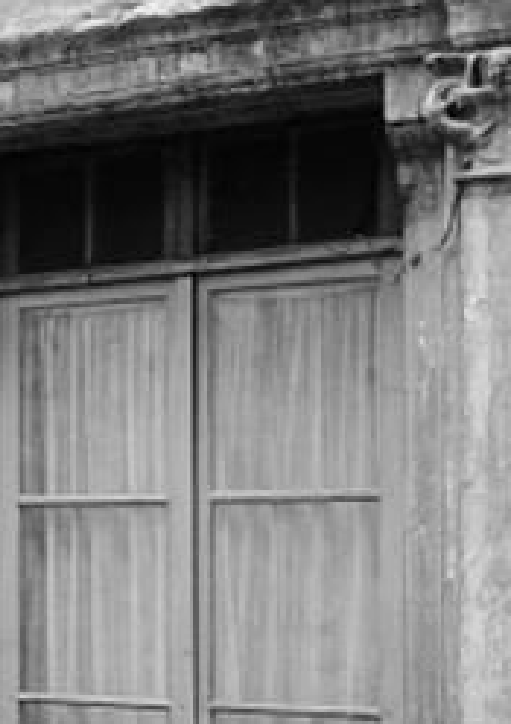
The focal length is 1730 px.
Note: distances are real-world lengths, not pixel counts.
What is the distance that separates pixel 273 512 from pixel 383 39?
1192mm

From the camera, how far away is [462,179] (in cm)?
403

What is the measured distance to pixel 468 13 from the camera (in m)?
4.03

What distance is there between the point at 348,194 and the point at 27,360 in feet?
3.38

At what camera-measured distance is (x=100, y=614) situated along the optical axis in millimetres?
4642

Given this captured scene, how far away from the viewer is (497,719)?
3842 mm

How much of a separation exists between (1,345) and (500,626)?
1.71m

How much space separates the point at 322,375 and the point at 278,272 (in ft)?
0.96

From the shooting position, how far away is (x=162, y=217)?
4.66 metres

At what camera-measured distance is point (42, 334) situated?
4802 mm

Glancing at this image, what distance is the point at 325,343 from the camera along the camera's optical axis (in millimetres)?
4406

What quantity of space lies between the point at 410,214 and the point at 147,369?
34.0 inches

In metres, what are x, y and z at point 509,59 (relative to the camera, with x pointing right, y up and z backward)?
(0.57, 0.67, -3.97)

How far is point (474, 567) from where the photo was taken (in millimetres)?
3912

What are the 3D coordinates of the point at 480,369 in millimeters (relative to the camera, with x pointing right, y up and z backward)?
(510, -18, -3957)

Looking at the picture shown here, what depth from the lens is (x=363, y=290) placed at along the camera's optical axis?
4366 millimetres

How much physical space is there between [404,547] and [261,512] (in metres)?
0.45

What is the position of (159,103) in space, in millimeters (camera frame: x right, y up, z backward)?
(-240, 639, -4435)
